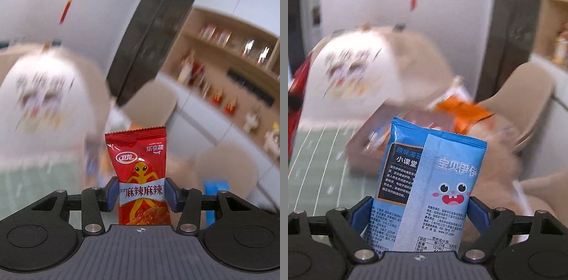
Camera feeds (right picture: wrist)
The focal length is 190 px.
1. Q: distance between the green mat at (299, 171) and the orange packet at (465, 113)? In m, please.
The distance is about 0.435 m.
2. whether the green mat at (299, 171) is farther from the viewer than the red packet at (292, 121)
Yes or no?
yes
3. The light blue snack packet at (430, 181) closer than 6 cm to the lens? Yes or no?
no
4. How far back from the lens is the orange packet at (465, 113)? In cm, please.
Maybe 47.1 cm.
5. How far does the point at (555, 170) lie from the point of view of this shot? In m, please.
It's roughly 0.978 m from the lens.
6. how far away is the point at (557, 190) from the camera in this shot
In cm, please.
71.5 cm or so.
